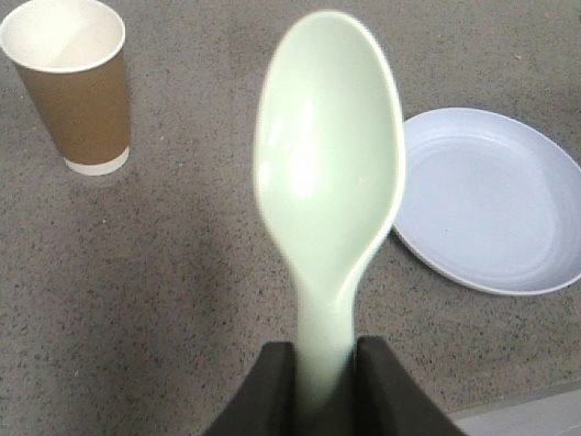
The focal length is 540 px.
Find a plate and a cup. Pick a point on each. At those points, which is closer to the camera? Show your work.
Plate: at (501, 213), depth: about 53.4 cm
Cup: at (64, 44), depth: about 44.9 cm
Depths: 44.9 < 53.4
Answer: cup
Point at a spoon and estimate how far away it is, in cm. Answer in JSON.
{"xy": [330, 143], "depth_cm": 13.0}
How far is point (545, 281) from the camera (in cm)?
48.5
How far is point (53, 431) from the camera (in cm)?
36.8
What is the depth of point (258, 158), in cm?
13.2
